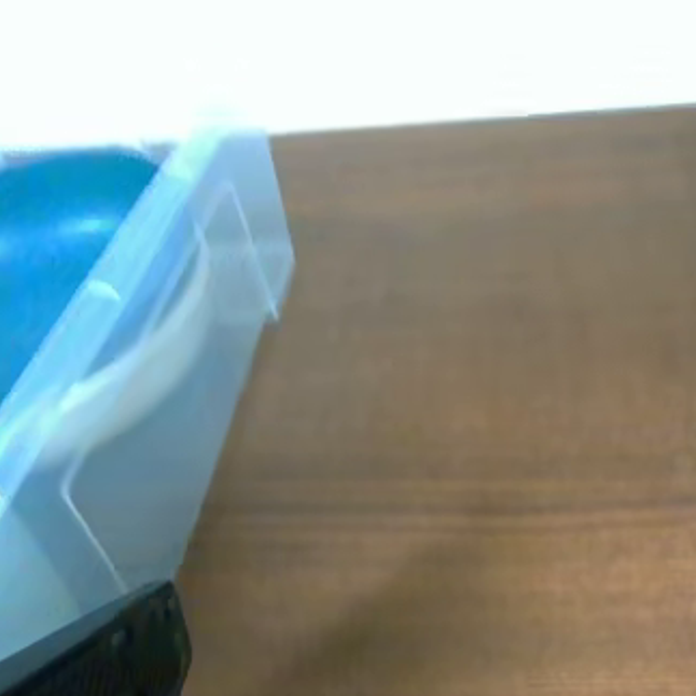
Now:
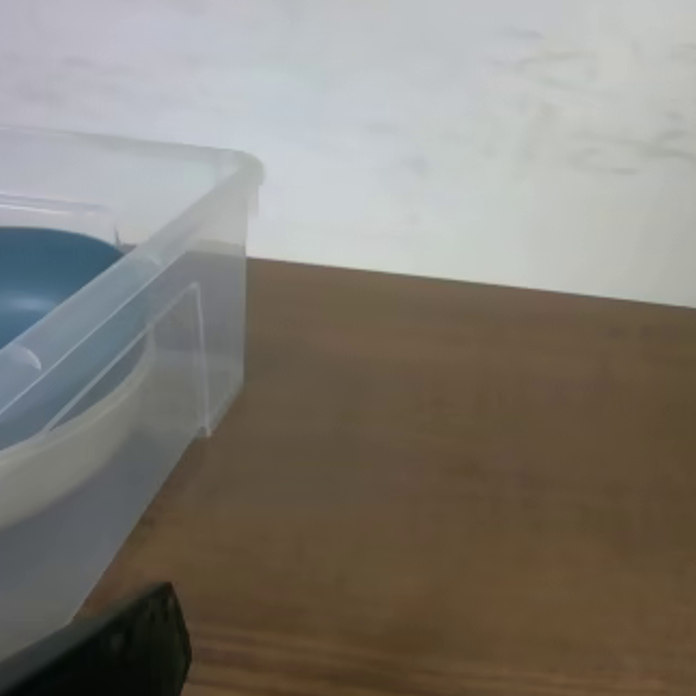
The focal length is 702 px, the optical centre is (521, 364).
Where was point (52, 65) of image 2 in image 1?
out of view
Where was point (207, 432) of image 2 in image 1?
[274, 315]
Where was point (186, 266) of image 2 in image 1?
[216, 170]
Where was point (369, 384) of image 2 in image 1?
[413, 242]
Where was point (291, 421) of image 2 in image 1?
[349, 290]
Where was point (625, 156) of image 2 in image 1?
out of view
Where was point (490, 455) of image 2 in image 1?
[536, 293]
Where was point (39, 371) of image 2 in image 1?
[120, 301]
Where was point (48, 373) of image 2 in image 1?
[128, 300]
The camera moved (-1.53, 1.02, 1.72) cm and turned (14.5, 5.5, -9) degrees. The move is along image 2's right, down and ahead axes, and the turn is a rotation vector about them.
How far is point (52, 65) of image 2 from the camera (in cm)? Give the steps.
In image 1: out of view, so can't triangulate
Depth ≈ 54.2 cm
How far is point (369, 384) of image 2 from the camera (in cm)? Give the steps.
In image 1: (413, 242)
Lens distortion: small
Corrected for the turn = (413, 242) rotated by (-14.5, -5.5, 9) degrees = (352, 399)
Parallax in x = 352 - 369 = -17 px
Pixels from centre = 352 - 521 = -169 px
Depth = (focal length · move right - pixels from centre · move ahead) / parallax = (702 · (-1.53) - (-169) · 1.72) / (-17) = (-1074.06 - (-290.68)) / (-17) = -783.38 / (-17) = 46.1 cm
